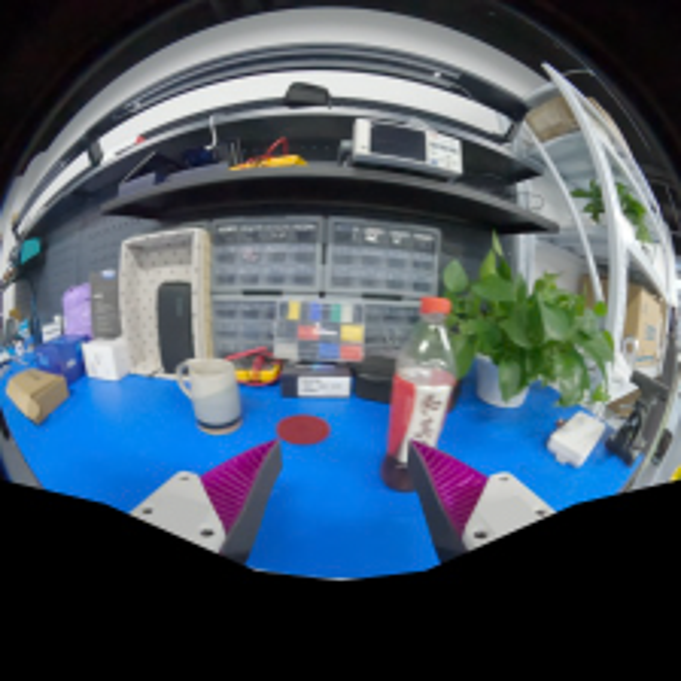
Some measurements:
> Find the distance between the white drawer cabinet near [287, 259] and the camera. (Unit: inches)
Approximately 22.8 in.
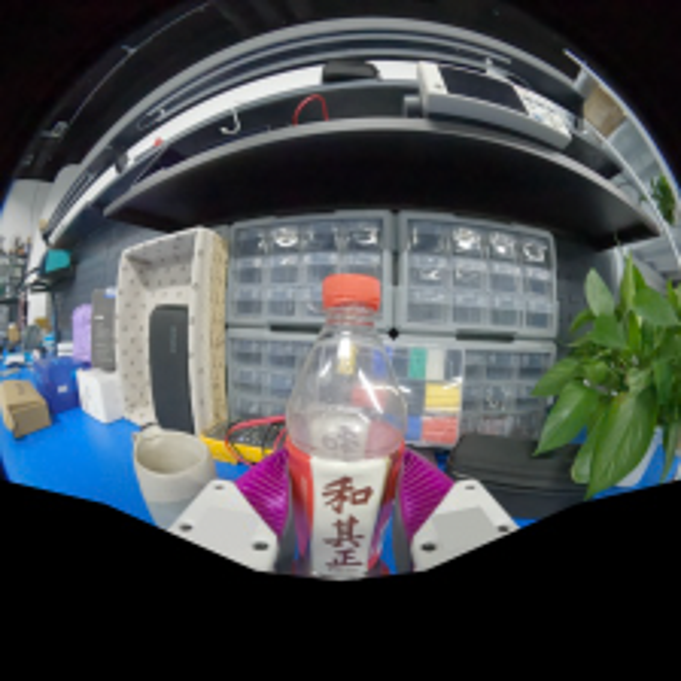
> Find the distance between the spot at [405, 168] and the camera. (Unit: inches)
Approximately 12.4 in.
